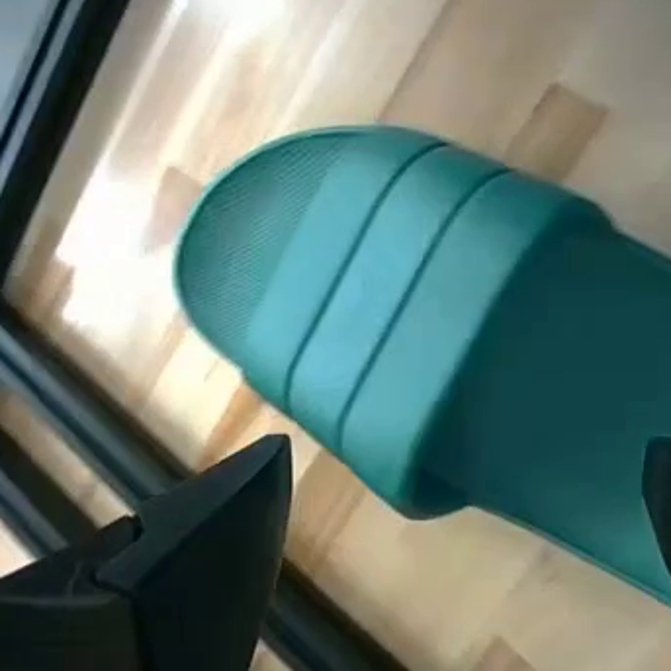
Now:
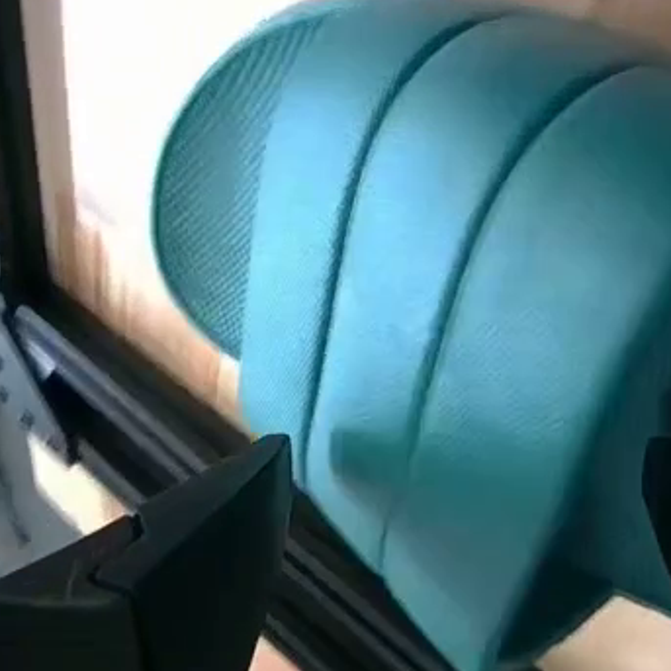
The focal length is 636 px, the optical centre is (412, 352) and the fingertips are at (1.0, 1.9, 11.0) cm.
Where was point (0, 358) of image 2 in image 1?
out of view
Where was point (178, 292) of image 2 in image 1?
[185, 294]
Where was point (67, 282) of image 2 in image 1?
[17, 297]
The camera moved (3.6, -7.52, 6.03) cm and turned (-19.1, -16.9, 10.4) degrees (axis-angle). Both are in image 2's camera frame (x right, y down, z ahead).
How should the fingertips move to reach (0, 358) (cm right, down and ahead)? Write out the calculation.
In image 1: out of view, so can't triangulate
Estimated depth ≈ 27.5 cm
Right of the camera ≈ -18.0 cm
Down from the camera ≈ 0.3 cm
Offset = (right, down, depth) - fingertips = (-18.0, 0.3, 27.5) - (1.0, 1.9, 11.0) = (-19.0, -1.6, 16.5) cm
Would the fingertips close on that exact spot? no
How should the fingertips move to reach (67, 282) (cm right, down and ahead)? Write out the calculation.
In image 1: (17, 297)
Lens distortion: small
With the camera's turn undone = (17, 297) rotated by (19.1, 16.9, -10.4) degrees = (205, 145)
Parallax in x = 205 - 67 = 138 px
Pixels from centre = 205 - 412 = -207 px
Depth = (focal length · move right - pixels from centre · move ahead) / parallax = (636 · 3.6 - (-207) · 6.03) / 138 = (2289.6 - (-1248.21)) / 138 = 3537.81 / 138 = 25.6 cm
Right of the camera ≈ -14.0 cm
Down from the camera ≈ -2.8 cm
Offset = (right, down, depth) - fingertips = (-14.0, -2.8, 25.6) - (1.0, 1.9, 11.0) = (-15.0, -4.7, 14.6) cm
Would the fingertips close on that exact spot? no
